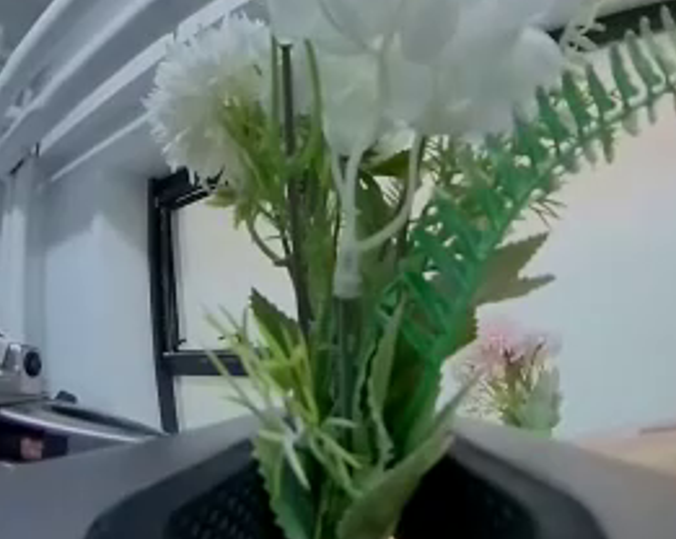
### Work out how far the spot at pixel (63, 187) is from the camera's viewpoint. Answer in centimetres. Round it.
181 centimetres.

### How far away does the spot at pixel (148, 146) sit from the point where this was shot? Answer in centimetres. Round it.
154 centimetres.

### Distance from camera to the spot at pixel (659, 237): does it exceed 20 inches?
Yes.

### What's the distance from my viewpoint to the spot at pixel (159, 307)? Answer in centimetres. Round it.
171 centimetres.

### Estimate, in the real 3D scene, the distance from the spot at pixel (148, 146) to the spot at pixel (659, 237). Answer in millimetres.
1865 millimetres.

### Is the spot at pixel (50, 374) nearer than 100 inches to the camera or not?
Yes.

